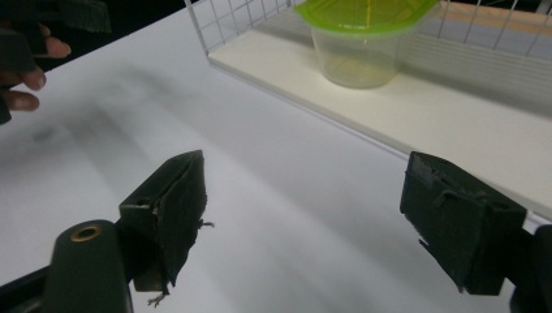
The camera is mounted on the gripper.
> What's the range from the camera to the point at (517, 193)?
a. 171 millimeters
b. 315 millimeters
a
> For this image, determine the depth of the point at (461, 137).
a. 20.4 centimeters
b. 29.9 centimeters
a
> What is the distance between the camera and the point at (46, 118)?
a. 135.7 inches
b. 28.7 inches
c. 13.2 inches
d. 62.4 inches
c
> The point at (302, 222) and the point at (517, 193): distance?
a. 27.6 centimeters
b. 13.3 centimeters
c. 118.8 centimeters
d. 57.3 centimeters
b
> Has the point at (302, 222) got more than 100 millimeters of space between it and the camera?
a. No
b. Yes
b
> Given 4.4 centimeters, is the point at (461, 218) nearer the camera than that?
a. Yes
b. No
b
